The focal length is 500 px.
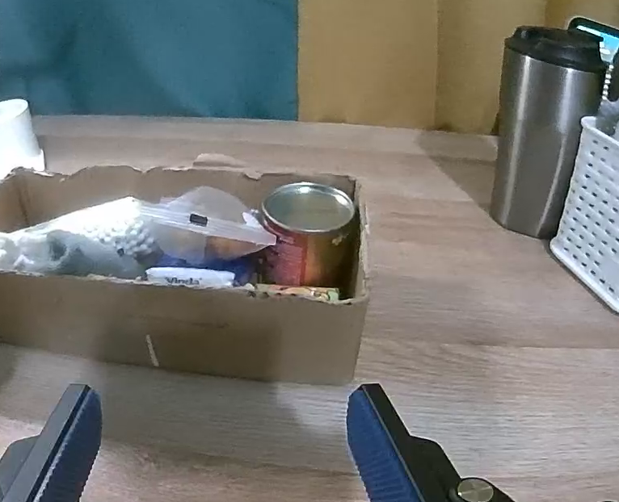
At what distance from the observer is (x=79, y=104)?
1.926 feet

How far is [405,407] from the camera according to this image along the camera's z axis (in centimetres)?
26.4

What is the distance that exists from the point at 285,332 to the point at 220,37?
41.1cm

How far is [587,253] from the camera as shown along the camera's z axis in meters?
0.35

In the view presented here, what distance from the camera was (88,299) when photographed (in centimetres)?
23.7

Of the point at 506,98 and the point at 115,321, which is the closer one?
the point at 115,321

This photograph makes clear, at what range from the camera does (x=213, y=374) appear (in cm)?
27.0

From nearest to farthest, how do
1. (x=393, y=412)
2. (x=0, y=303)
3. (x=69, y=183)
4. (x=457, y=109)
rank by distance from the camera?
(x=393, y=412)
(x=0, y=303)
(x=69, y=183)
(x=457, y=109)

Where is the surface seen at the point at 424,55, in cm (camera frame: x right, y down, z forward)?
(13.5, -21.7, 51.7)

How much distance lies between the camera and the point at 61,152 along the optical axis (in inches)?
20.04

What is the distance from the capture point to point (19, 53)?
53.3 cm

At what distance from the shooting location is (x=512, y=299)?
0.34 m

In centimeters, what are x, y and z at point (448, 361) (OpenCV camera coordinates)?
(8.7, 6.6, 29.2)

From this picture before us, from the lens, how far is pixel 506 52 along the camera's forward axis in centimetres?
35.4

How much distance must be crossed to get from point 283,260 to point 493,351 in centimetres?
14.7

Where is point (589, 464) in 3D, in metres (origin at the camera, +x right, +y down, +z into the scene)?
(0.163, 0.116, 0.229)

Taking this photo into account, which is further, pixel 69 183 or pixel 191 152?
pixel 191 152

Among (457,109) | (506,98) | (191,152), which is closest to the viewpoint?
(506,98)

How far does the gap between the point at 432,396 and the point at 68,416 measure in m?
0.22

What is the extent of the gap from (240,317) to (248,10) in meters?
0.40

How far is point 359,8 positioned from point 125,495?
49.4 centimetres

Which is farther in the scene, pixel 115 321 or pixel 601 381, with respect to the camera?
pixel 601 381

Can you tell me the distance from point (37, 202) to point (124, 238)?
4.81 inches
